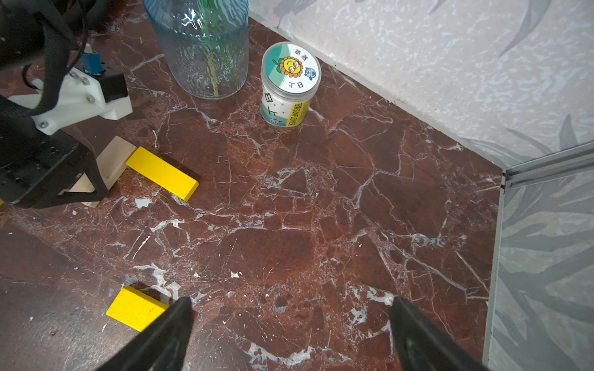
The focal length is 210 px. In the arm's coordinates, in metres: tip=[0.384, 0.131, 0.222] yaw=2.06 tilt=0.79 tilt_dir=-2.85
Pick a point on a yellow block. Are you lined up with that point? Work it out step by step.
Yellow block: at (145, 163)
Going straight down, the gripper lands at: (263, 272)
Error right in the image: about -0.168 m
Error up in the image: about 0.133 m
Image right, in the arm's axes = (cos(yaw), sin(yaw)) = (cos(2.06), sin(2.06)) = (-0.470, 0.883)
Image up, in the arm's axes = (-sin(yaw), cos(yaw)) = (-0.883, -0.470)
Move = error right * image right + error up * image up = -0.168 * (-0.470, 0.883) + 0.133 * (-0.883, -0.470) = (-0.038, -0.211) m
Goal = tip + move = (0.384, 0.131) + (-0.038, -0.211) = (0.346, -0.080) m
Distance to move = sqrt((-0.038)^2 + (-0.211)^2) = 0.214 m
Lined up (within 0.02 m)? 0.214 >= 0.02, so no
